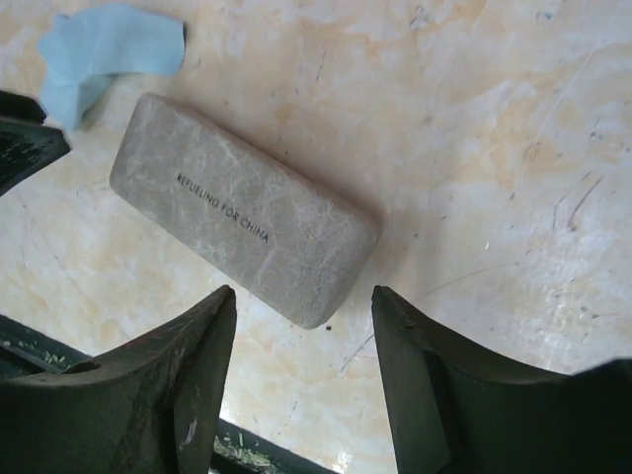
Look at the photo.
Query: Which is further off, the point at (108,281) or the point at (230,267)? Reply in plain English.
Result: For the point at (108,281) versus the point at (230,267), the deeper object is the point at (108,281).
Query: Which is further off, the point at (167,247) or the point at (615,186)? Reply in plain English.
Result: For the point at (167,247) versus the point at (615,186), the deeper object is the point at (167,247).
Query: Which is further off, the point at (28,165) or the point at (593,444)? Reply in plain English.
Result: For the point at (28,165) versus the point at (593,444), the deeper object is the point at (28,165).
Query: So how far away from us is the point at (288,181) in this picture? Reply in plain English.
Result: Seen from the camera, the point at (288,181) lies at a depth of 0.195 metres.
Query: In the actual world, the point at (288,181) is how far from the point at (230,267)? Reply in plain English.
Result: The distance from the point at (288,181) to the point at (230,267) is 0.056 metres.
